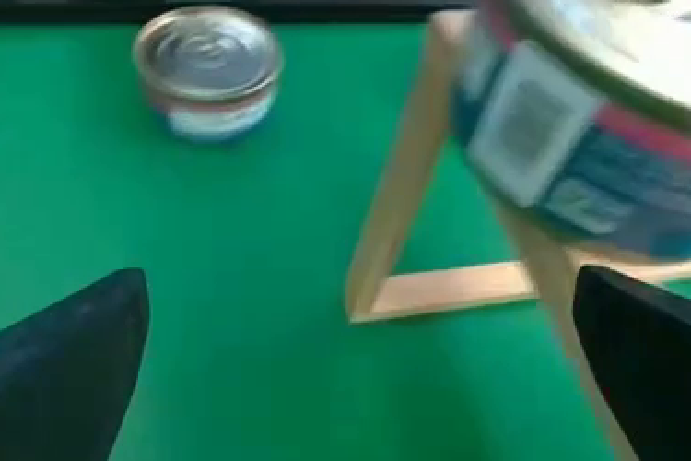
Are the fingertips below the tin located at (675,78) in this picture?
yes
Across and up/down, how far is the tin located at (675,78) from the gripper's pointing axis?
right 5.7 centimetres, then up 3.7 centimetres
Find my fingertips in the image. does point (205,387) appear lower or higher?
lower
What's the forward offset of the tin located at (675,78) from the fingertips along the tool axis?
1.3 centimetres
